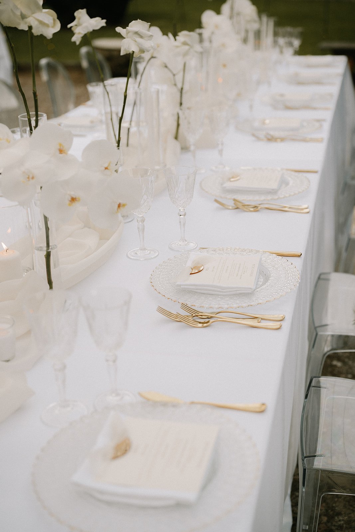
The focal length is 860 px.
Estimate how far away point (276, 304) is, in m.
1.679
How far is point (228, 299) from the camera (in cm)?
165.5
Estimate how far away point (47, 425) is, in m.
1.374
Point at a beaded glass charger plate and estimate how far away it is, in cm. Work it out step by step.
Pixel: (264, 292)
Edges: (151, 283), (299, 278)
Size in pixels = sqrt((299 - 151)**2 + (283 - 278)**2) = 148 px
True size ~ 29.5 cm
Distance from the camera = focal length * true size / size in pixels = 860 * 29.5 / 148 = 171.4 cm
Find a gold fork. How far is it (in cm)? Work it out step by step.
Pixel: (213, 314)
Edges: (180, 306), (284, 318)
Size in pixels = sqrt((284 - 180)**2 + (318 - 306)**2) = 105 px
True size ~ 20.0 cm
Distance from the camera = focal length * true size / size in pixels = 860 * 20.0 / 105 = 163.8 cm
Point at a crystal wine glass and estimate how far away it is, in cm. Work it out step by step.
Pixel: (56, 345)
Edges: (50, 290), (64, 425)
Size in pixels = sqrt((64 - 50)**2 + (425 - 290)**2) = 136 px
True size ~ 20.9 cm
Distance from the camera = focal length * true size / size in pixels = 860 * 20.9 / 136 = 132.2 cm
